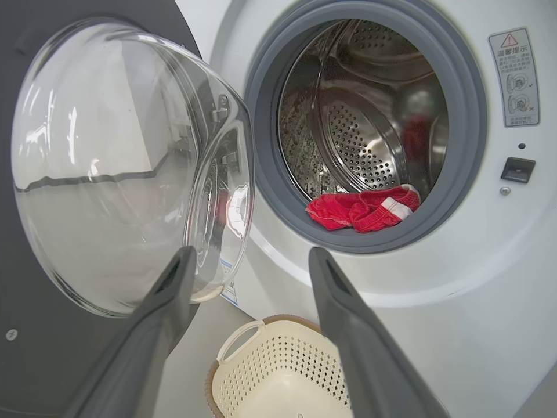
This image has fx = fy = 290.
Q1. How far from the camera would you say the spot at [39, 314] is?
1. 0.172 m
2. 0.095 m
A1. 1.

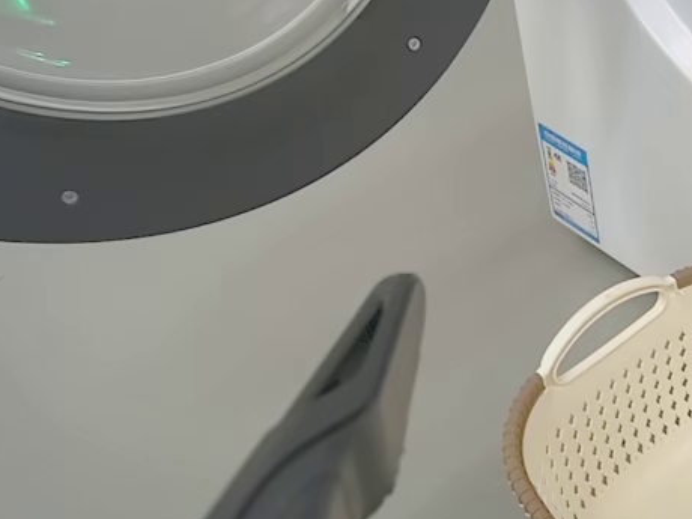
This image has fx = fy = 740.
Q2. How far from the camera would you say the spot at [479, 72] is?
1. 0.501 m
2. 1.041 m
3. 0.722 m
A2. 2.

